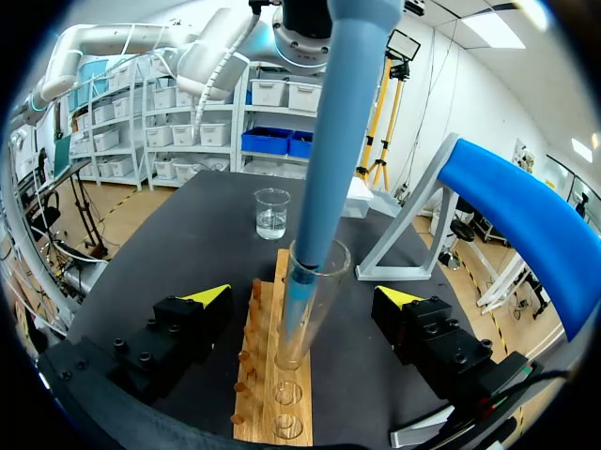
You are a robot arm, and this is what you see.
Q1. Estimate depth: point <425, 99>.
A1. 176.9 cm

Q2. Estimate depth: point <158, 91>.
A2. 130.0 cm

Q3. Estimate depth: point <244, 298>.
A3. 26.2 cm

Q4. Estimate depth: point <160, 243>.
A4. 31.2 cm

Q5. Estimate depth: point <236, 202>.
A5. 48.0 cm

